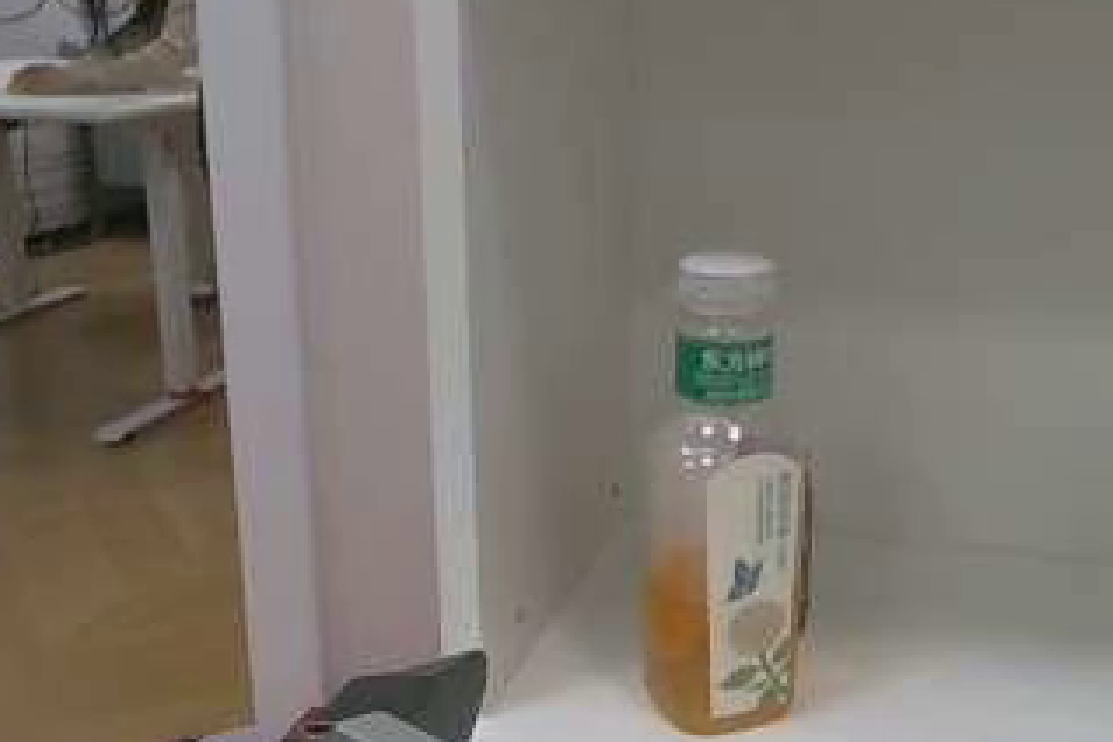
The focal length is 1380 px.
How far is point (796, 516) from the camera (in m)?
0.581
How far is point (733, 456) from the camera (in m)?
0.562
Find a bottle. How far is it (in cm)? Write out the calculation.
Location: (722, 589)
Endpoints: (726, 253), (726, 729)
Apparent size = 729 - 253 = 476 px
Actual size ≈ 20.5 cm
Depth = focal length · actual size / apparent size = 1380 · 20.5 / 476 = 59.4 cm
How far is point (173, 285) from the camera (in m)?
3.242
